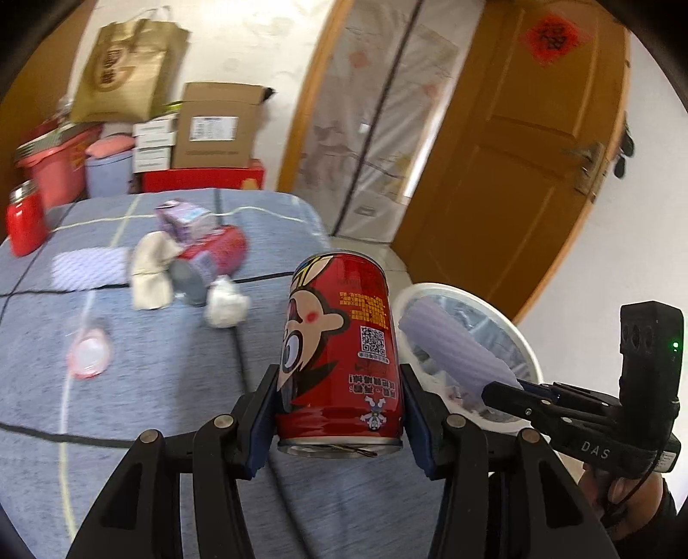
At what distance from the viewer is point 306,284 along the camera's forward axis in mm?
113

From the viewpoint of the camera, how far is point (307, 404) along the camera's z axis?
8.1 centimetres

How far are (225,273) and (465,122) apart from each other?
1384 mm

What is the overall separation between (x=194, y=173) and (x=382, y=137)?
974 mm

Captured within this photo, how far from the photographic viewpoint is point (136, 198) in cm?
33.8

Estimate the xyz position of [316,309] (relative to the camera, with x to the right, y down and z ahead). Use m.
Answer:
(-0.010, 0.003, 0.102)

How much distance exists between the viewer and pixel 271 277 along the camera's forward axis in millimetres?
278

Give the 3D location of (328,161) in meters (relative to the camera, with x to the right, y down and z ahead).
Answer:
(-0.065, -0.699, 1.199)

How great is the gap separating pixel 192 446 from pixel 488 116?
53.78 inches

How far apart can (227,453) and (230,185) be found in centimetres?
82.1

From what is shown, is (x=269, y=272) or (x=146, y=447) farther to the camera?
(x=269, y=272)

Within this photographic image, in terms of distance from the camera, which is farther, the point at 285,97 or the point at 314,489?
the point at 285,97

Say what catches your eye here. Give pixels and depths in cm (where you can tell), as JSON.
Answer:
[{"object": "tipped red can", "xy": [214, 257], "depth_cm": 21.6}, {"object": "wooden door", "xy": [516, 150], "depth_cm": 70.6}, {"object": "purple carton", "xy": [185, 217], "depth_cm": 24.0}, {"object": "round lid", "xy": [87, 352]}, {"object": "red jar", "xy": [23, 224]}, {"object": "blue-covered table", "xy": [128, 387], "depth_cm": 14.1}]

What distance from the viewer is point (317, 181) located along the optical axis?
1.262m

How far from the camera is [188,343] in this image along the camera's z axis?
191mm

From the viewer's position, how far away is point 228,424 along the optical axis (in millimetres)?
72

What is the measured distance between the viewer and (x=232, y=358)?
195 millimetres

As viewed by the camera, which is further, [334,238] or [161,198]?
[334,238]
